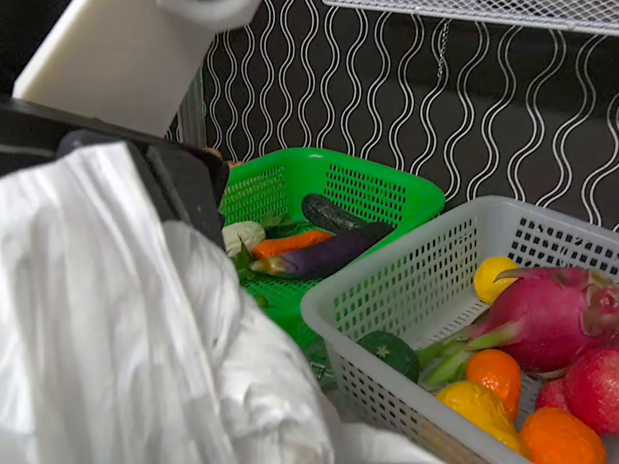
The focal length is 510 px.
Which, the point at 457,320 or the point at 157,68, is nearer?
the point at 157,68

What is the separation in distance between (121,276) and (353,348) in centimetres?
30.1

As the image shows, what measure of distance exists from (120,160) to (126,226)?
14mm

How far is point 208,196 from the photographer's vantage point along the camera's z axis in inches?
6.40

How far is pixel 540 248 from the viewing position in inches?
23.77

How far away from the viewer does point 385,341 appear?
45.4 centimetres

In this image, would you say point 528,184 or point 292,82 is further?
point 292,82

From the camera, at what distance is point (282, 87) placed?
81.3 centimetres

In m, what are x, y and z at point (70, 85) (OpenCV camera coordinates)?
(-0.069, -0.039, 0.142)

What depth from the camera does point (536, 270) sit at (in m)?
0.456

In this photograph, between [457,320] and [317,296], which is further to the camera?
[457,320]

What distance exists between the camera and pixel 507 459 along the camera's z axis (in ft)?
1.002

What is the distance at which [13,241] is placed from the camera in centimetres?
9.3

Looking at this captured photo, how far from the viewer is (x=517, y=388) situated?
42.6 cm

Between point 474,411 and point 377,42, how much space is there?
0.478 m

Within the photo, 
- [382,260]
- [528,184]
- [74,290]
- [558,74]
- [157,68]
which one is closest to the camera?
[74,290]

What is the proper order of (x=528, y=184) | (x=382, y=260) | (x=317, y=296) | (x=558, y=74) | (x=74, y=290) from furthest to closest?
(x=528, y=184) → (x=558, y=74) → (x=382, y=260) → (x=317, y=296) → (x=74, y=290)

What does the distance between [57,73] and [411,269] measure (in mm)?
444

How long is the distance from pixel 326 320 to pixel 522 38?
371 mm

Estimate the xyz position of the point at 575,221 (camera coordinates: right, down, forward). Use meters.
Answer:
(0.291, -0.009, 0.580)

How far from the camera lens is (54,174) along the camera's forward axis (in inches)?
4.00

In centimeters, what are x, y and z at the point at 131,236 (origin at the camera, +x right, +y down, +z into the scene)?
(-3.9, 0.1, 10.7)
